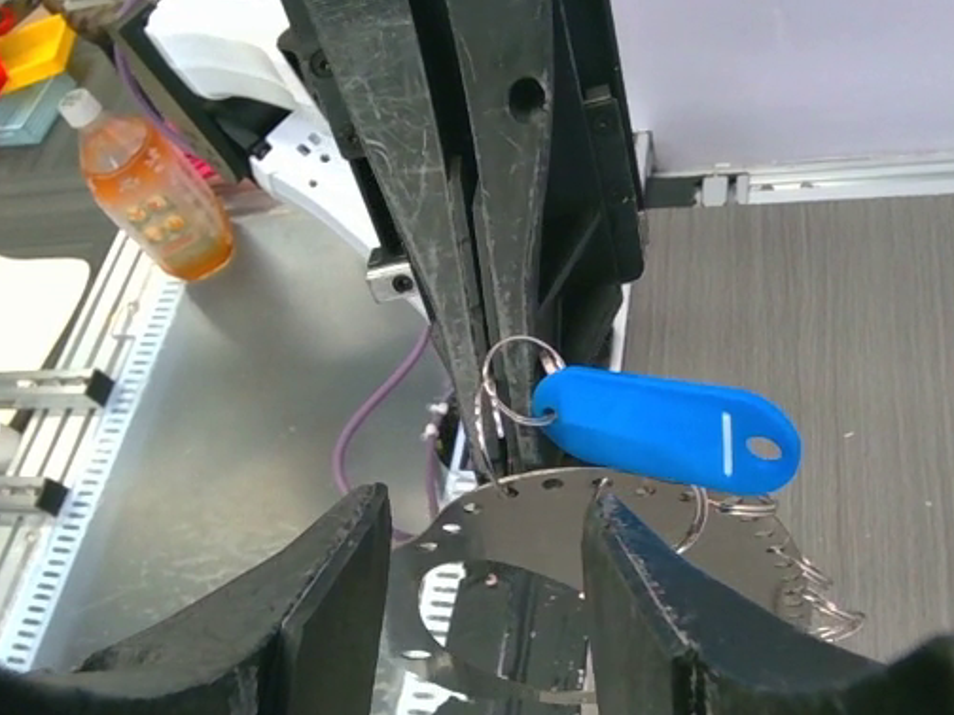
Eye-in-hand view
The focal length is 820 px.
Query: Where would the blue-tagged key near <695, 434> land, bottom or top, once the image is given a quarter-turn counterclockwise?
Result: Top.
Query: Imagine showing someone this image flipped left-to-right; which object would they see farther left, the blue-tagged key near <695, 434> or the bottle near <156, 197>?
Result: The blue-tagged key.
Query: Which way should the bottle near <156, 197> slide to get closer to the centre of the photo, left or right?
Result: Right.
